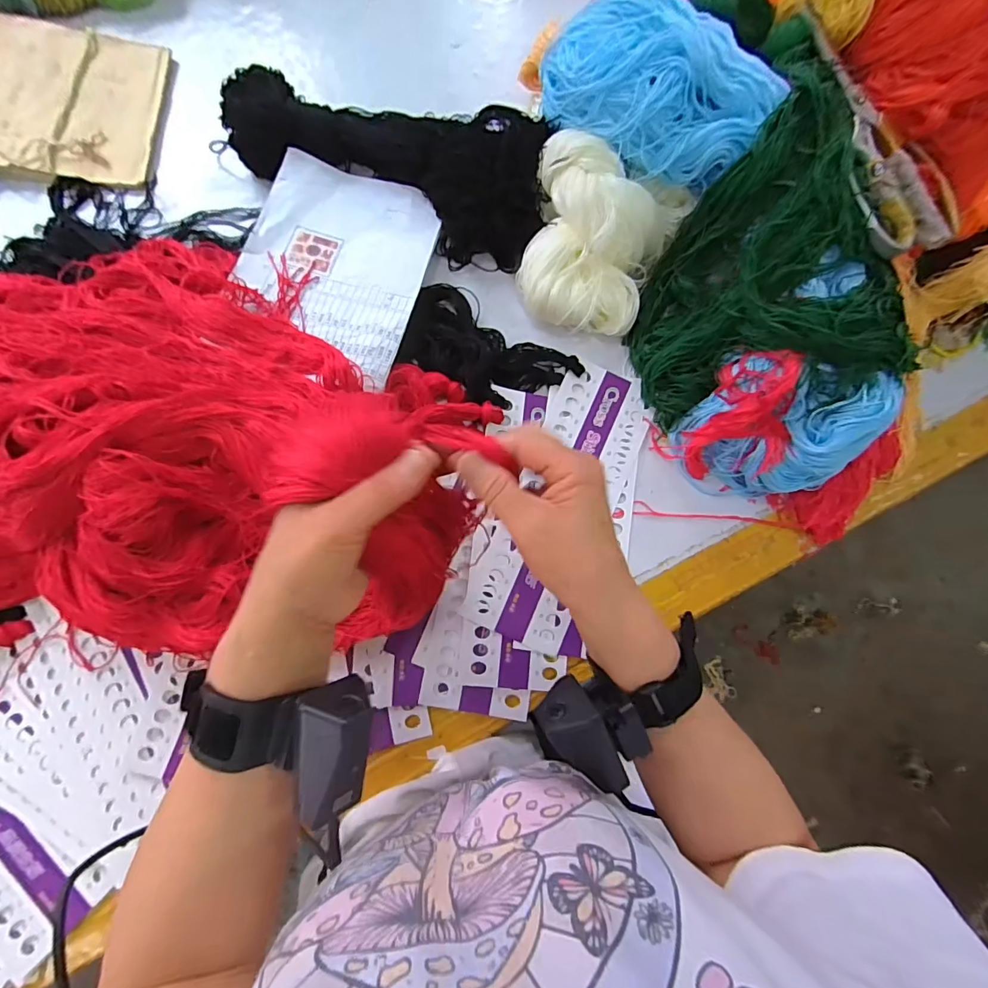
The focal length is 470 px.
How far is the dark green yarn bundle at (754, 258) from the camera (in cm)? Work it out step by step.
Opposite edges: (806, 34), (893, 375)
Actual span ≈ 28.4 cm
Span in pixels = √((893 - 806)² + (375 - 34)²) = 352 px
Distance from the camera = focal length · actual span / span in pixels = 470 · 28.4 / 352 = 37.9 cm
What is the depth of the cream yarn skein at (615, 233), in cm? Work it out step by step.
Opposite edges: (618, 154), (534, 318)
Actual span ≈ 15.3 cm
Span in pixels = √((618 - 534)² + (318 - 154)²) = 184 px
Distance from the camera = focal length · actual span / span in pixels = 470 · 15.3 / 184 = 39.1 cm
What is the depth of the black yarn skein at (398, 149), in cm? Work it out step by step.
Opposite edges: (227, 142), (542, 195)
Actual span ≈ 28.1 cm
Span in pixels = √((542 - 227)² + (195 - 142)²) = 319 px
Distance from the camera = focal length · actual span / span in pixels = 470 · 28.1 / 319 = 41.4 cm
